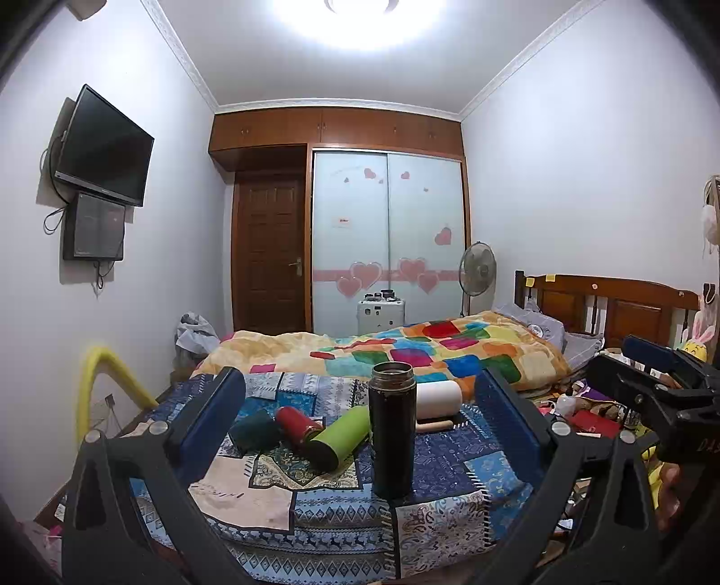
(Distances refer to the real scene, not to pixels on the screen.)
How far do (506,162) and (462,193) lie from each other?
2.342 ft

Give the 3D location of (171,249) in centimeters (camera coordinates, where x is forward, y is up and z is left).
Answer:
(168.7, 30.1, 139.4)

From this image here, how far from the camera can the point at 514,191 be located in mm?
1787

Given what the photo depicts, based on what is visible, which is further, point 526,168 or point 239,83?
point 239,83

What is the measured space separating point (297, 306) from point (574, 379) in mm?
2673

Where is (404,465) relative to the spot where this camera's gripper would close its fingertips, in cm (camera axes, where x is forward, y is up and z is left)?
(19.1, -20.6, -6.1)

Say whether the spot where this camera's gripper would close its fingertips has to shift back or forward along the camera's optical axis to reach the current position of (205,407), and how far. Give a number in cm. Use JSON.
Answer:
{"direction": "back", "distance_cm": 5.0}

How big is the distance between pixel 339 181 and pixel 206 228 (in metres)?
1.365

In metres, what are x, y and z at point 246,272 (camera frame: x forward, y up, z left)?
(2.926, 0.195, 1.280)

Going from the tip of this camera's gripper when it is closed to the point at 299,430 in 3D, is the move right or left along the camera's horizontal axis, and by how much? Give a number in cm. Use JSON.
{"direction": "left", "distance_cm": 10.9}

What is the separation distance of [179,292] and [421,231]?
7.109ft

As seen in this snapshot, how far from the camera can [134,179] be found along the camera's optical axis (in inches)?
40.94

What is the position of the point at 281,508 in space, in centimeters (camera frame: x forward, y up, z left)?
(28.0, -30.0, 10.8)

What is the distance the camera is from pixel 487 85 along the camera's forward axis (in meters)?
1.734

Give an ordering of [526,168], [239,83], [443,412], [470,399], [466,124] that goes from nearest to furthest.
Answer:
[443,412] → [470,399] → [526,168] → [239,83] → [466,124]

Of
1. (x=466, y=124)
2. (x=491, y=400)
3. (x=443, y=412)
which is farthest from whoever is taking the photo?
(x=466, y=124)

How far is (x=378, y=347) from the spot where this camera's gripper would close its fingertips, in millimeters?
1035

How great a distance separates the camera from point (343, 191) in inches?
94.52

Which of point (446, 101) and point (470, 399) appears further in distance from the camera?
point (446, 101)

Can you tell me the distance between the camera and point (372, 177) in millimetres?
2415

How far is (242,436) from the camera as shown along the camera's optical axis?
42.1 centimetres

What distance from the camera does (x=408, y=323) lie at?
2523 millimetres

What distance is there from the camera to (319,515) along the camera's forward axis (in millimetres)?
276

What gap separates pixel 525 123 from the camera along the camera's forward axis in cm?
146.7

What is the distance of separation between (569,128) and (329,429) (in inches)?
73.94

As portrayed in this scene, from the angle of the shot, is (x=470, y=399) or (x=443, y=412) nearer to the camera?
(x=443, y=412)

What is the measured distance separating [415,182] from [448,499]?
8.404ft
